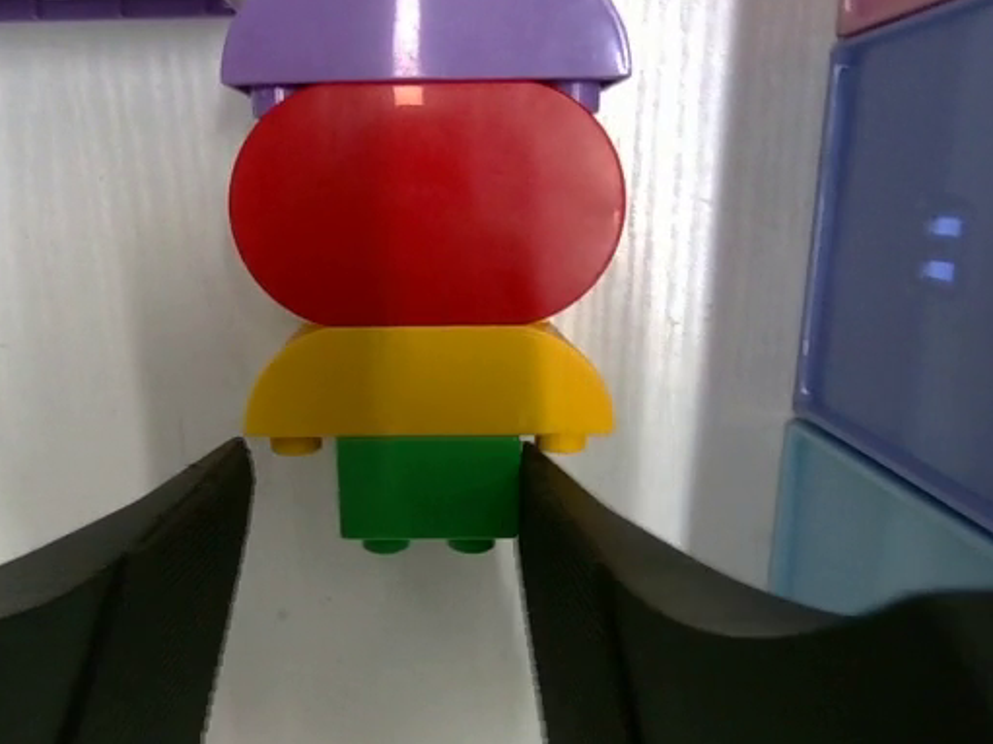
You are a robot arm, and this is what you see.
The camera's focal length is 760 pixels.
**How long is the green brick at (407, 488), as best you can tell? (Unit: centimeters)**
3.1 cm

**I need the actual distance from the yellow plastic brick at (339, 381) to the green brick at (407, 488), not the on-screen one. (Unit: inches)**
0.9 in

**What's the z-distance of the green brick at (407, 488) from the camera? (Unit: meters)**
0.135 m

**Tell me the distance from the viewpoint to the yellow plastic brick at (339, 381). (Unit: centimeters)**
13.2 cm

